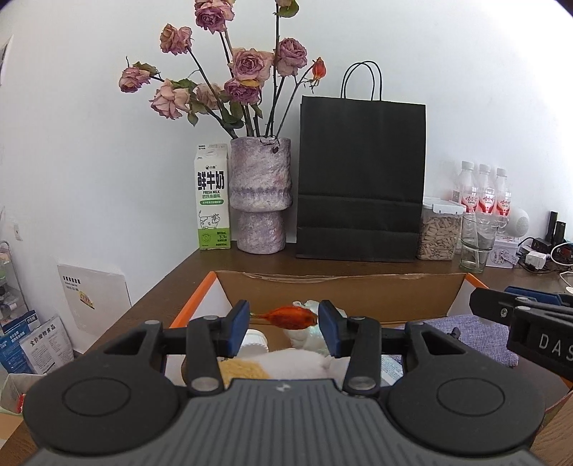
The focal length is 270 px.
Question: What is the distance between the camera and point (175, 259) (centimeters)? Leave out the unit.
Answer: 75

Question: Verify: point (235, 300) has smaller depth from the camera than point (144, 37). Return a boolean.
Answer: True

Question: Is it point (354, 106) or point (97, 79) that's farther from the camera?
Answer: point (97, 79)

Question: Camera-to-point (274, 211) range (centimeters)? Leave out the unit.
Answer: 54

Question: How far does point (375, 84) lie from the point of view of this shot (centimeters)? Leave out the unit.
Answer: 54

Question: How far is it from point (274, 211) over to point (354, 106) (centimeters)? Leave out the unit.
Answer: 27

